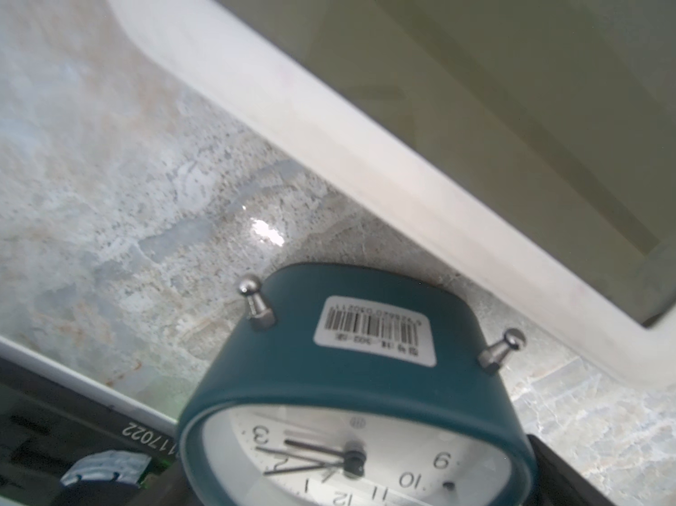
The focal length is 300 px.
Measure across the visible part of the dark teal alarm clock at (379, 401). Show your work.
Physical span ≈ 7.5 cm
Endpoints: (189, 401), (509, 401)
Apparent span = 509 - 189 = 320 px
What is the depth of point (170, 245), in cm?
10.9
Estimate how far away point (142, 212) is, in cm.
10.5
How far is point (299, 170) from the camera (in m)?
0.10
